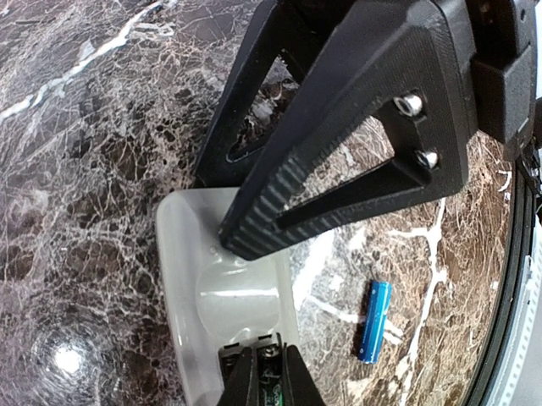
Q: what's the real distance the spot at pixel (52, 221) to the spot at pixel (168, 374)
a: 7.8 cm b: 4.2 cm
A: a
Q: Next: the spot at pixel (52, 221) or the spot at pixel (357, 314), which is closer to the camera?
a: the spot at pixel (52, 221) b: the spot at pixel (357, 314)
A: a
Q: Can you tell how far the spot at pixel (245, 18) is from the camera?
a: 3.7 cm b: 5.9 cm c: 14.7 cm d: 9.3 cm
A: c
Q: Need depth of the spot at pixel (168, 374) from the camera.
a: 3.0 cm b: 18.3 cm c: 10.0 cm d: 5.5 cm
A: c
Q: Estimate the true distance between the spot at pixel (351, 236) and the spot at pixel (20, 263).
a: 33.4 cm b: 15.2 cm
A: b
Q: Okay, the spot at pixel (20, 263) versus the spot at pixel (351, 236): which one's closer to the camera?
a: the spot at pixel (351, 236) b: the spot at pixel (20, 263)
A: b
